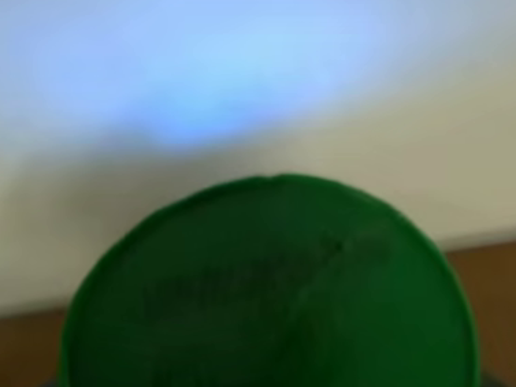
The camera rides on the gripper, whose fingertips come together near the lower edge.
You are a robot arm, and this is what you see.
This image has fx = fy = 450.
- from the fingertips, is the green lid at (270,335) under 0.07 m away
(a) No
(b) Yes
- b
